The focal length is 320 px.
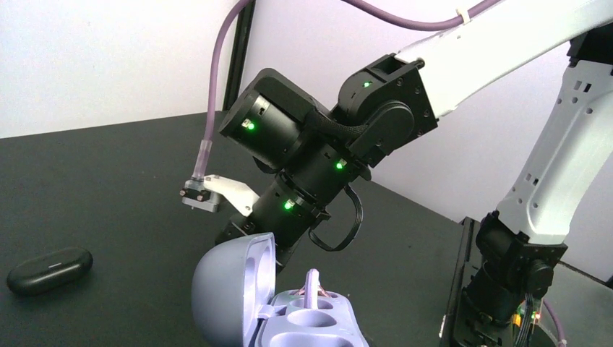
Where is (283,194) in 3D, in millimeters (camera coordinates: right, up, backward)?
(-23, -16, -283)

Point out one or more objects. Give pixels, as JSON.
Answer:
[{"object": "case", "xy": [311, 322]}]

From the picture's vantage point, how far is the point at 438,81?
24.6 cm

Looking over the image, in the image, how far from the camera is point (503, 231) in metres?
0.39

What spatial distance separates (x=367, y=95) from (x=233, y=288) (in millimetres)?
202

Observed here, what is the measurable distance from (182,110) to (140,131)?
20.5 cm

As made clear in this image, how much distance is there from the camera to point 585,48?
0.30 metres

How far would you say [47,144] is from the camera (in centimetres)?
51.9

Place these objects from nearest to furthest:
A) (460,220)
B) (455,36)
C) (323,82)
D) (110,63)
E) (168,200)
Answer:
(455,36) → (168,200) → (110,63) → (460,220) → (323,82)

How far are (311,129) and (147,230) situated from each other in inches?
11.20

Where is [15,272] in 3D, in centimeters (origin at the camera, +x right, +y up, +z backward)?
(-27.2, -9.0, -28.9)

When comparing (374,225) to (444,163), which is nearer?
(374,225)

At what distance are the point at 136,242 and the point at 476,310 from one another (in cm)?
45.3

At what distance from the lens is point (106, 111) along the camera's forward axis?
0.66 meters

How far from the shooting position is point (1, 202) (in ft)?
1.26

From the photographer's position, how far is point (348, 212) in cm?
59.6

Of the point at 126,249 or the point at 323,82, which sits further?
the point at 323,82

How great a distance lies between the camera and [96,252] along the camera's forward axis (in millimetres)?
358
